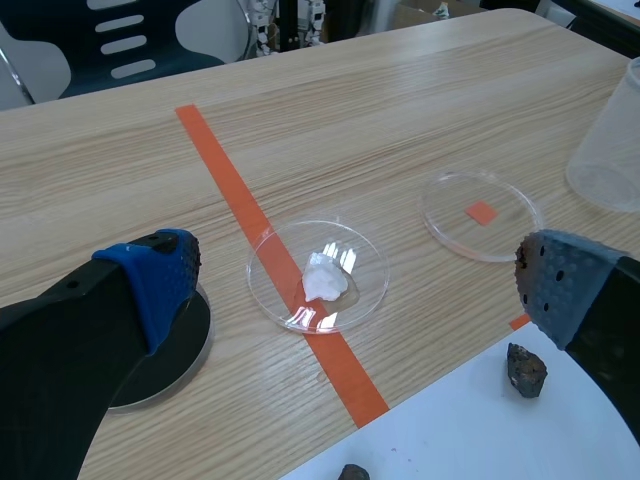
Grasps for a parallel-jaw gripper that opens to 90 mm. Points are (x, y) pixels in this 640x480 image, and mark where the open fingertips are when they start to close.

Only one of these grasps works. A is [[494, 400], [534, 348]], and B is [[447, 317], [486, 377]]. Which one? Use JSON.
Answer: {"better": "A", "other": "misses"}

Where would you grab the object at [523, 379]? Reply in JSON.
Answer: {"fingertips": [[493, 344], [540, 407]]}

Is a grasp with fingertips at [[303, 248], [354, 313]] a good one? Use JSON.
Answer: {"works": true}

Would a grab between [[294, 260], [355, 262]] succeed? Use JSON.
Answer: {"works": false, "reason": "slips"}

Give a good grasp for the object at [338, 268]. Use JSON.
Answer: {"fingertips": [[285, 279], [364, 284]]}

